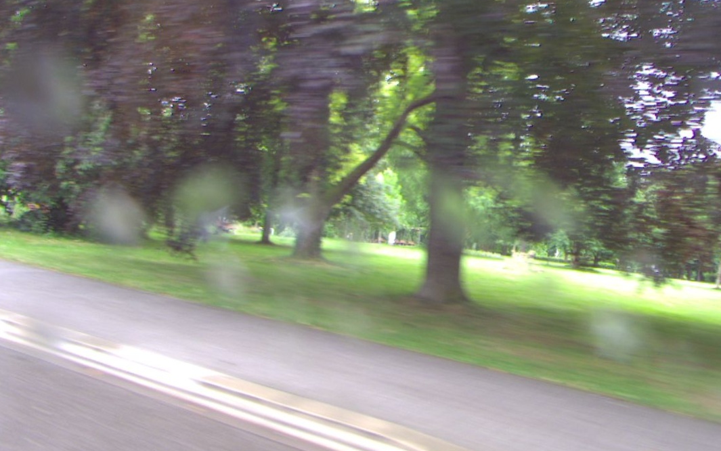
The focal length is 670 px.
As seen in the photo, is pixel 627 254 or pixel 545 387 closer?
pixel 545 387

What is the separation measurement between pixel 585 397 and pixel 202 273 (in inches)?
414

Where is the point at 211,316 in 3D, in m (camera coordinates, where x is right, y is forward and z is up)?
(-2.01, 9.09, -1.20)

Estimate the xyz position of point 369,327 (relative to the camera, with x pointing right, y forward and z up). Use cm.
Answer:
(14, 938, -139)

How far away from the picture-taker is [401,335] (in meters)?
8.92

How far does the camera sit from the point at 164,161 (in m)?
13.4

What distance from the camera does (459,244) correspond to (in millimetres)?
12247

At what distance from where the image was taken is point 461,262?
12.3 meters

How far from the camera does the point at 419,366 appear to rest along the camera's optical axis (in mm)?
7204

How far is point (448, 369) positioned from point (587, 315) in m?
9.30

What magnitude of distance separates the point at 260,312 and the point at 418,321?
2469mm

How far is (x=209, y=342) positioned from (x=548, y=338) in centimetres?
519

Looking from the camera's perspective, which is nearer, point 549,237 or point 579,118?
point 549,237

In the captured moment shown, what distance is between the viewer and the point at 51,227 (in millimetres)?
22015

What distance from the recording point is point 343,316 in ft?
33.3

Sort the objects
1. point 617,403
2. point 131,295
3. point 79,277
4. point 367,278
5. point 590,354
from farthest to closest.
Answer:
point 367,278 > point 79,277 > point 131,295 > point 590,354 > point 617,403

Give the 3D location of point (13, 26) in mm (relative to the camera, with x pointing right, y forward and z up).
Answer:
(-4871, 9615, 2693)

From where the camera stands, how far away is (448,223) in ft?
40.0

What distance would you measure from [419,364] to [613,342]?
476 cm

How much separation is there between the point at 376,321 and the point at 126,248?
13234 mm

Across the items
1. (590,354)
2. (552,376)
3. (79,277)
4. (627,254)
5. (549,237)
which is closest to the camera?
(552,376)

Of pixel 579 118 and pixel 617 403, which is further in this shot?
pixel 579 118

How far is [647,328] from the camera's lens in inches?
553
